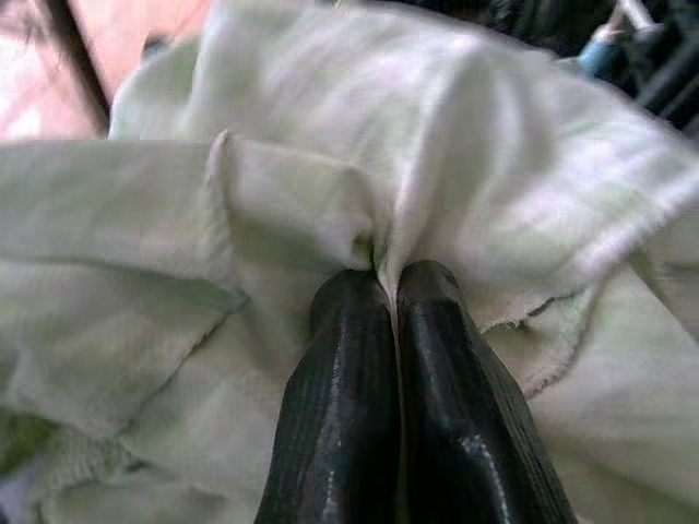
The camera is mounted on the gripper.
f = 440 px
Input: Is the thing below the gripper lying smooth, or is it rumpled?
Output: Rumpled and folded
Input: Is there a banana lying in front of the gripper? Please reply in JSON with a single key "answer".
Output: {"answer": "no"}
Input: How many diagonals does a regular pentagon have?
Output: A regular pentagon has five diagonals.
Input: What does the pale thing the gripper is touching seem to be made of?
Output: It seems to be made of woven fabric.
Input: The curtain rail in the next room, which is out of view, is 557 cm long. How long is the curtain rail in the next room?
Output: 557 cm
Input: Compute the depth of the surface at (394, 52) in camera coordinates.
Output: 11.5 centimeters.
